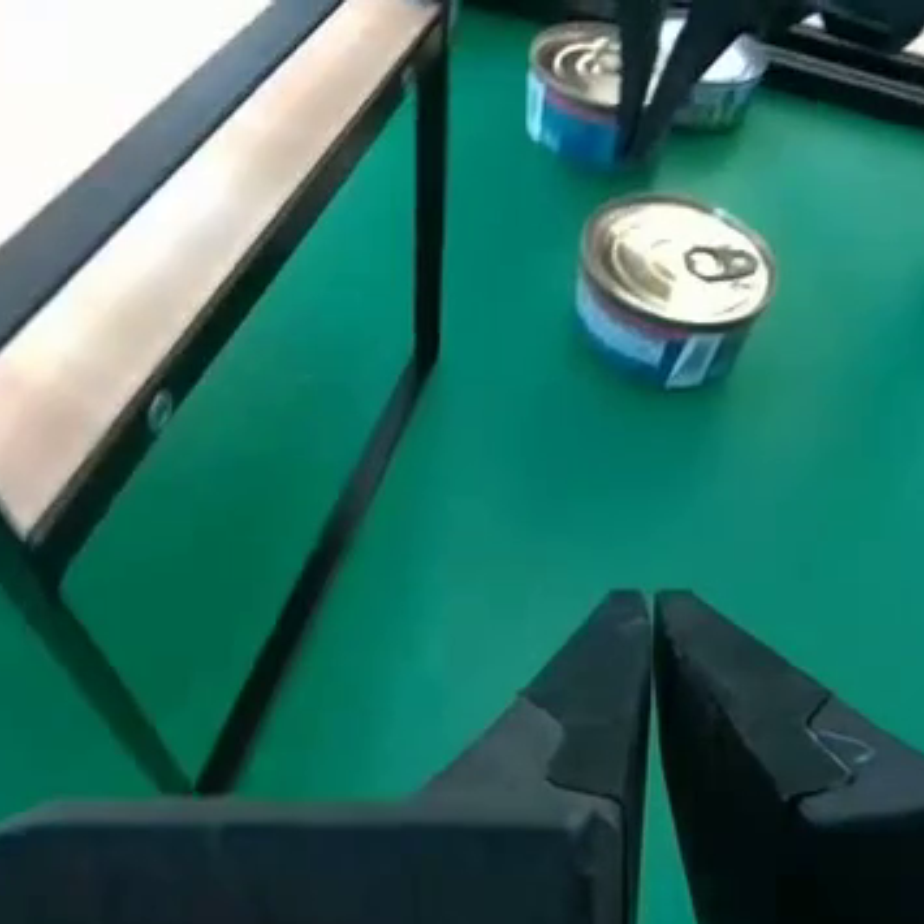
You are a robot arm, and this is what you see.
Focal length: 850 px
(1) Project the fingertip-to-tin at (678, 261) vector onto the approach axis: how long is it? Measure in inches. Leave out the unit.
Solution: 11
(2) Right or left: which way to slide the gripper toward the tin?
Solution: right
